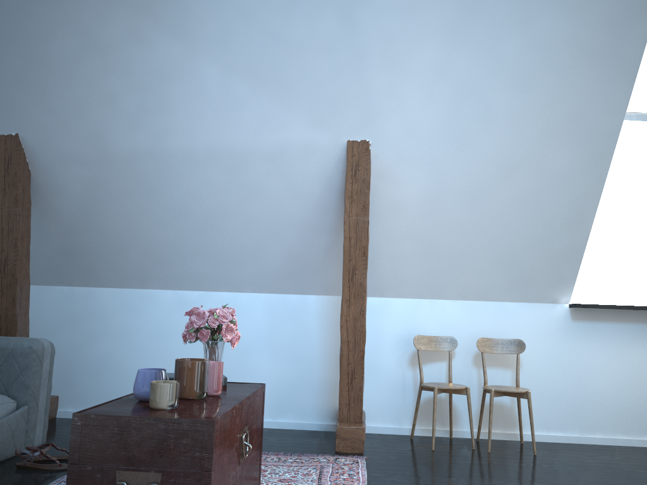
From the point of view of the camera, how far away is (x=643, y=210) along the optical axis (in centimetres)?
1855

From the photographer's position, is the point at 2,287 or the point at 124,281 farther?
the point at 124,281

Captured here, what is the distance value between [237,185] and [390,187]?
0.99 meters

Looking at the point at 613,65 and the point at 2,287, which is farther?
the point at 2,287

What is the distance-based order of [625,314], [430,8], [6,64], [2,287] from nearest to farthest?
[430,8] < [6,64] < [2,287] < [625,314]

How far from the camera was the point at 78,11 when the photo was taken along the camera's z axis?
311 centimetres

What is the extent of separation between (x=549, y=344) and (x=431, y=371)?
0.85 metres

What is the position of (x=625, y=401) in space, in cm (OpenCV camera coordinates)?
(208, 110, 387)

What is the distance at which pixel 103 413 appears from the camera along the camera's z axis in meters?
1.67

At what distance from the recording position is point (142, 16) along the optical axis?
3096 millimetres

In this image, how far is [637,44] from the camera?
9.86 ft

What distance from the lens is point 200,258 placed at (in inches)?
156

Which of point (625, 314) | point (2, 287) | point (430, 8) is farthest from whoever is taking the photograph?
point (625, 314)

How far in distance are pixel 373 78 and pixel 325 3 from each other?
19.1 inches

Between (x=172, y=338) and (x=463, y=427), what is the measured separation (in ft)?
7.12

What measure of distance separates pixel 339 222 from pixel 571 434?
2166 millimetres

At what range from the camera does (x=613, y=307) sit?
384cm

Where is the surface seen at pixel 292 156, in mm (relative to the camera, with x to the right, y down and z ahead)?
(-191, -534, 3497)

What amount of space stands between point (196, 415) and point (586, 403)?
125 inches

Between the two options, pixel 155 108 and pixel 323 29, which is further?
pixel 155 108

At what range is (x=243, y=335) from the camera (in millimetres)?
4075

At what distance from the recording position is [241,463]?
2.02 m

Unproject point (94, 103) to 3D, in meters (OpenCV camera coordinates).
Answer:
(-1.39, -0.84, 3.39)
